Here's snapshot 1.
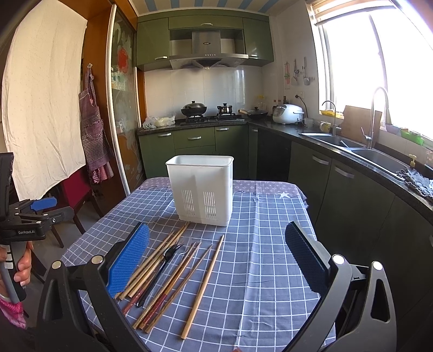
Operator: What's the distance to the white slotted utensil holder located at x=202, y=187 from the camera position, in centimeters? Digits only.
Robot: 35.3
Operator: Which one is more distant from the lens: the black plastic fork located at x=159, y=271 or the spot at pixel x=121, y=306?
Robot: black plastic fork located at x=159, y=271
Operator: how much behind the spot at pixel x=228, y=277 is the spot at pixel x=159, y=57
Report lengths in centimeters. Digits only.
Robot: 122.9
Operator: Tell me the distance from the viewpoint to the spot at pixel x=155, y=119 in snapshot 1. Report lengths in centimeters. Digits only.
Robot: 181.5
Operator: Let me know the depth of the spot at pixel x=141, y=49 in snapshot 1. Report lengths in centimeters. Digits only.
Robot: 140.4
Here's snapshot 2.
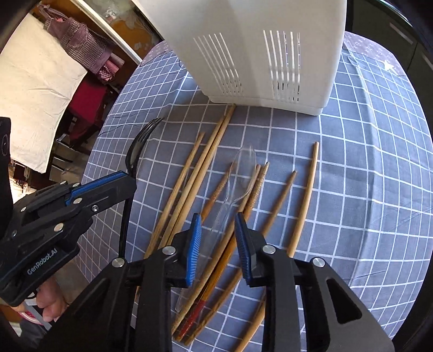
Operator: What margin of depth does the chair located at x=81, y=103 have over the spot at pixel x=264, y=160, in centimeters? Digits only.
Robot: 64.7
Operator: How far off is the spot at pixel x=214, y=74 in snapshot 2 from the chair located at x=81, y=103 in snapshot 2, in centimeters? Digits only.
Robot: 122.6
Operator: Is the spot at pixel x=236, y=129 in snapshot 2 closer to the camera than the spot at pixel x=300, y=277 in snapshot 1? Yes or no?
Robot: yes
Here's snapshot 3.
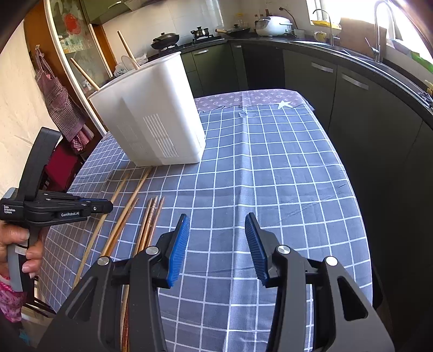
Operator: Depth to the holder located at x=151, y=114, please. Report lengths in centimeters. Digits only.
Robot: 18.5
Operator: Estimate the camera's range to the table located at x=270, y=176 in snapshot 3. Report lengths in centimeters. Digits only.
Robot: 20.7
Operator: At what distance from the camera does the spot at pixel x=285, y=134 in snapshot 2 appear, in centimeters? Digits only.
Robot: 14.8
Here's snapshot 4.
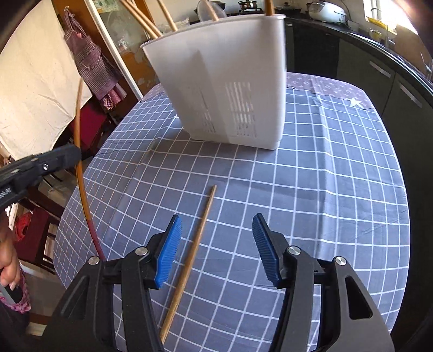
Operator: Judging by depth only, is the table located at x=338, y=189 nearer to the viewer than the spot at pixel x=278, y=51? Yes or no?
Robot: no
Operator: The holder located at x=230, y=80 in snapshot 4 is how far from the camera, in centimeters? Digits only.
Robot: 13.5
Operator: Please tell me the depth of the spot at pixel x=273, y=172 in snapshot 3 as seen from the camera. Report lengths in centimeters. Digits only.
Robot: 21.0
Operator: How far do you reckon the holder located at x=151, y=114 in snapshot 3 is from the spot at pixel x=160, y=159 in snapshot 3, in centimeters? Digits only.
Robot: 8.8
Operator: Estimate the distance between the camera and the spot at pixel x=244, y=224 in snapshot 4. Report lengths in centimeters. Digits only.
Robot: 16.2
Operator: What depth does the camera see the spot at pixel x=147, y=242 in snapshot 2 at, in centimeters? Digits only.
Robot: 17.2
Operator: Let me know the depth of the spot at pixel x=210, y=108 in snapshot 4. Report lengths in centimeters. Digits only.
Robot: 17.6
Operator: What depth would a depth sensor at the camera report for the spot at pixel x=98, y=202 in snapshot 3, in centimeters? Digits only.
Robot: 19.3
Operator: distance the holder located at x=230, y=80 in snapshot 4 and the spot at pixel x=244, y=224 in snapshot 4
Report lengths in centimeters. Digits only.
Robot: 14.0
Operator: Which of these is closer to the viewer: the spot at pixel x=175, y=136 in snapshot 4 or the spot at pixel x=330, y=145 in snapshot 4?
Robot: spot at pixel x=330, y=145 in snapshot 4
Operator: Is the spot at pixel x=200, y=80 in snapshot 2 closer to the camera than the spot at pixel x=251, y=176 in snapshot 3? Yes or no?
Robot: yes
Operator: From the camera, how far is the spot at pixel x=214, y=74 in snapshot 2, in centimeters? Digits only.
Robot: 13.3
